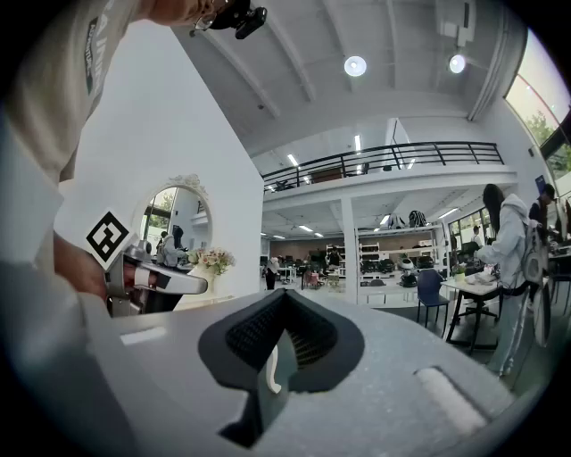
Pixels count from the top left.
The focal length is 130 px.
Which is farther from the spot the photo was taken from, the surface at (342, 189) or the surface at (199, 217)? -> surface at (342, 189)
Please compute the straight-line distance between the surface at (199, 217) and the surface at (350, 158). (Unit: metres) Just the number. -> 3.55
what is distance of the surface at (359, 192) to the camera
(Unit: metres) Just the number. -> 2.59
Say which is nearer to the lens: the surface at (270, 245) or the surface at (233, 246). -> surface at (233, 246)
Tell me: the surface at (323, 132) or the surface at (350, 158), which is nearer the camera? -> surface at (350, 158)
